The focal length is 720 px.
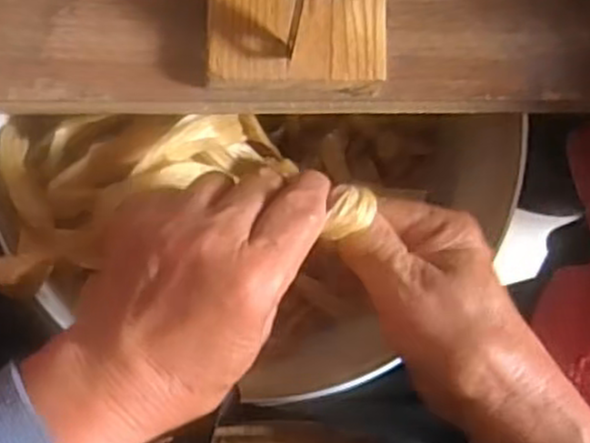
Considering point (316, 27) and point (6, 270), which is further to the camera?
point (316, 27)

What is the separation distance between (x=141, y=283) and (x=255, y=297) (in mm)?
45

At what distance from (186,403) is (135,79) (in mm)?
169

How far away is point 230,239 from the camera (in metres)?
0.277

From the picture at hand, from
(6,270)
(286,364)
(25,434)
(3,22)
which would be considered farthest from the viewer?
(286,364)

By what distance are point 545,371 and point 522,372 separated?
1.1 cm

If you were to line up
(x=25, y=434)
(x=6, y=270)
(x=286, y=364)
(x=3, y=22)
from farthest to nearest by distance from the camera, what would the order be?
(x=286, y=364) > (x=3, y=22) > (x=6, y=270) > (x=25, y=434)

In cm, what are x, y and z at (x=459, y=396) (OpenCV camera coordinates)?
(6.4, 6.9, 30.5)

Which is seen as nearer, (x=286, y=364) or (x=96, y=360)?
(x=96, y=360)

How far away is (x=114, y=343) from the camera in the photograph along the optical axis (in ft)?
0.919

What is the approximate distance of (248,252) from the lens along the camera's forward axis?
0.277 meters

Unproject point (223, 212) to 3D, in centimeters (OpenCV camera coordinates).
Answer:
(-2.9, -0.4, 28.6)

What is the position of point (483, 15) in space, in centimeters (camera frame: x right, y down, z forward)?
(9.7, -10.9, 40.0)

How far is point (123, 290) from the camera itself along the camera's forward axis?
0.283 meters

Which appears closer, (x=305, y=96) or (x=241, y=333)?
(x=241, y=333)

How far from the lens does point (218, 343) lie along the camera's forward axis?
0.279 m

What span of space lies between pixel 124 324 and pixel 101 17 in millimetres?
170

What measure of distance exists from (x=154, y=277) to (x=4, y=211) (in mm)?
151

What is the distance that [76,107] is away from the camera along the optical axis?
363 mm

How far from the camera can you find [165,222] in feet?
0.926

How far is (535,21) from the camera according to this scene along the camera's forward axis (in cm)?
40.2

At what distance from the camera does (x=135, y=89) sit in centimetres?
36.6

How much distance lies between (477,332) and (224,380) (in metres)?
0.102
